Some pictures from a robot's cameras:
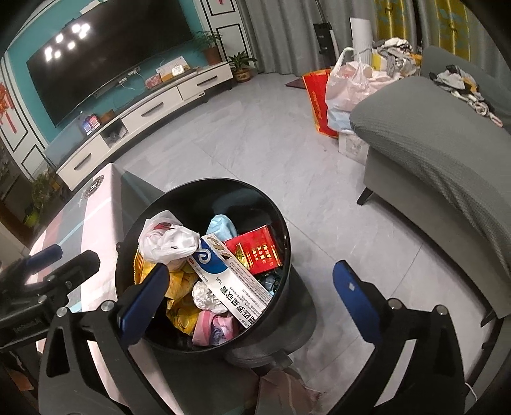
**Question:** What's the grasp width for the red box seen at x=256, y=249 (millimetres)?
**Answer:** approx. 52 millimetres

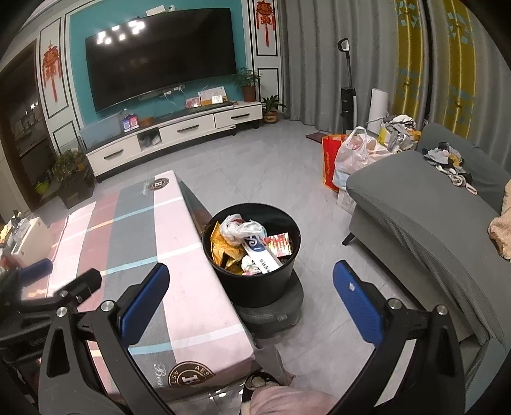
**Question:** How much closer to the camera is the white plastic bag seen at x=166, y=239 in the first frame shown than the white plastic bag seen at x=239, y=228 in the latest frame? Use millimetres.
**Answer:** 238 millimetres

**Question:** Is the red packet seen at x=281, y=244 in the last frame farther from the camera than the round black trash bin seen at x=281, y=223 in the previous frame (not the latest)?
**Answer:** yes

